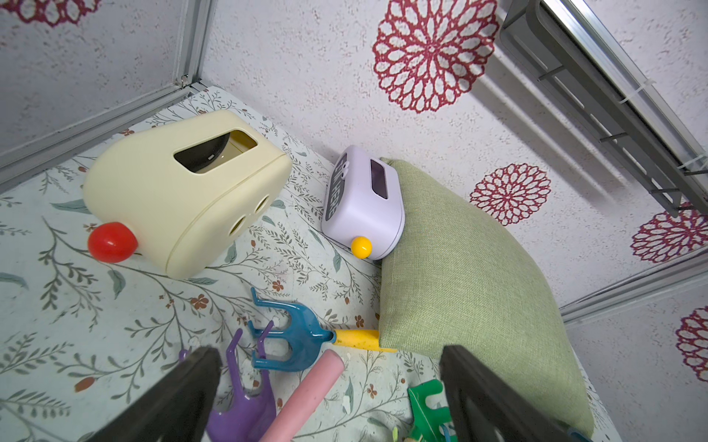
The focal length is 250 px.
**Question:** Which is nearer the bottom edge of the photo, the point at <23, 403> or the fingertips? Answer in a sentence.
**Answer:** The point at <23, 403> is nearer the bottom of the photo than the fingertips.

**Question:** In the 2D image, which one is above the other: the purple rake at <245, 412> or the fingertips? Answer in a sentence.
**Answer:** In the 2D image, the fingertips are above the purple rake at <245, 412>.

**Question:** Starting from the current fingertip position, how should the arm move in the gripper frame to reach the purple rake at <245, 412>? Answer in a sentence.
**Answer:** Move the gripper 7.7 cm to the left, 14.7 cm down and 5.7 cm forward.

